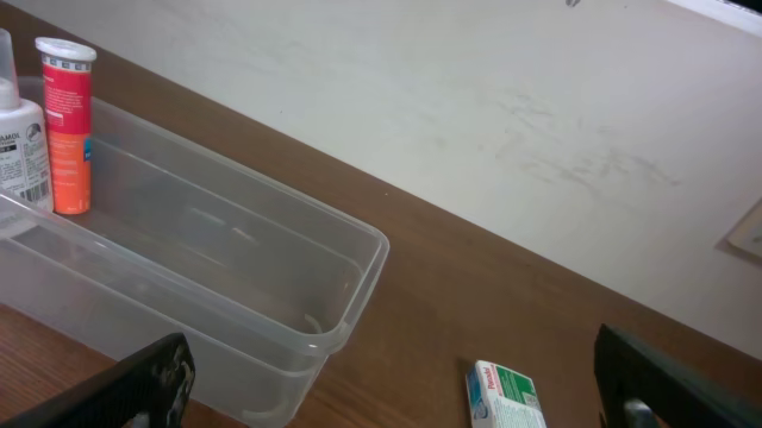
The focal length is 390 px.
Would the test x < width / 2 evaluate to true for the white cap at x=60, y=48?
Yes.
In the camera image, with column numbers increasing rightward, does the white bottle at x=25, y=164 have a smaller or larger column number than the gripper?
Smaller.
